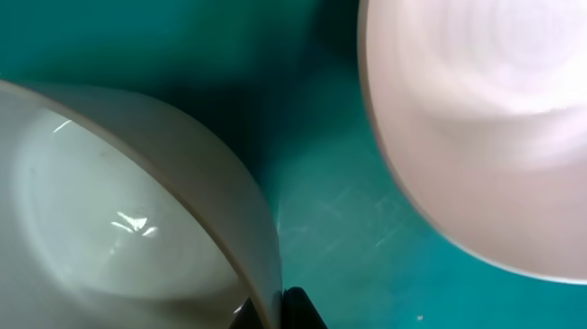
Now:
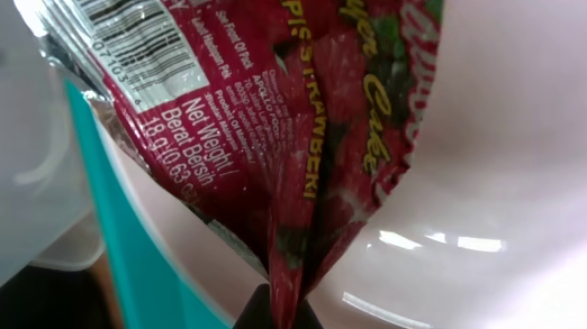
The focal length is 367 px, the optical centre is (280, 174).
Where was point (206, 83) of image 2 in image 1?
out of view
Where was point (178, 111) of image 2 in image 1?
out of view
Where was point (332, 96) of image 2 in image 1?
out of view
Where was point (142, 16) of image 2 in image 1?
out of view
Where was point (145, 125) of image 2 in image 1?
out of view
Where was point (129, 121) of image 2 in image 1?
out of view
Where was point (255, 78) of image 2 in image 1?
out of view
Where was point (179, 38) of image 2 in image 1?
out of view
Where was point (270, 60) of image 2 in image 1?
out of view
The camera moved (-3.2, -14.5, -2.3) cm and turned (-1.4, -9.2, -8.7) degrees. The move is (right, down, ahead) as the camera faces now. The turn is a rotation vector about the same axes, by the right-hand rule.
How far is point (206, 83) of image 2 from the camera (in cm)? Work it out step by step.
In image 1: out of view, so can't triangulate
Depth by eye ≈ 7.1 cm
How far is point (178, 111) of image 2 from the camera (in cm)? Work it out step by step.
In image 1: out of view, so can't triangulate
Depth by eye ≈ 7.2 cm
